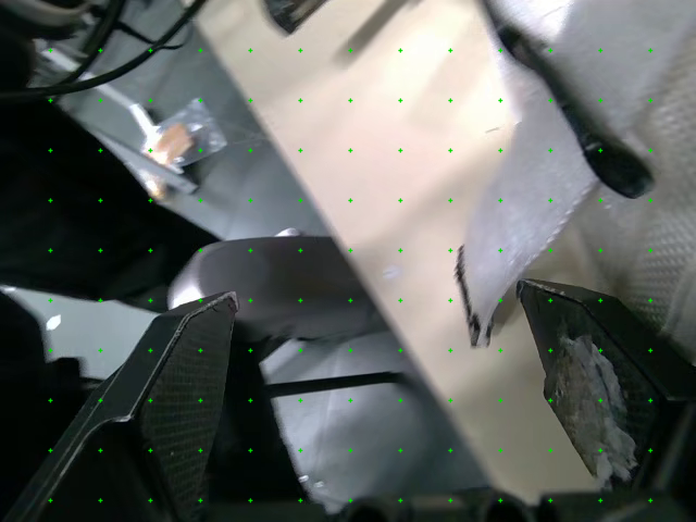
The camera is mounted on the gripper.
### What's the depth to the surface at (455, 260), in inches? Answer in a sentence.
The distance between the lens and the surface at (455, 260) is 5.2 in.

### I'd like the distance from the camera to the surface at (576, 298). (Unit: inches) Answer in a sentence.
From where the picture was taken, the surface at (576, 298) is about 3.0 in away.

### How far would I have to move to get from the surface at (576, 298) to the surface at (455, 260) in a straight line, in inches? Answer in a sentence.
The real-world distance between the surface at (576, 298) and the surface at (455, 260) is approximately 2.2 in.

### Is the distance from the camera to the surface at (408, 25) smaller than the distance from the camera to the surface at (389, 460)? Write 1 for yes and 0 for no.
1

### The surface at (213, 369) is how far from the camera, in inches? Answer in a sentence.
The z-distance from the camera to the surface at (213, 369) is 3.5 in.

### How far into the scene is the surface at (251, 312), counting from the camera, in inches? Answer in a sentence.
Looking through the camera, the surface at (251, 312) is about 13.0 in away.

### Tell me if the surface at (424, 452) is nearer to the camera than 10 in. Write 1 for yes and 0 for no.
0

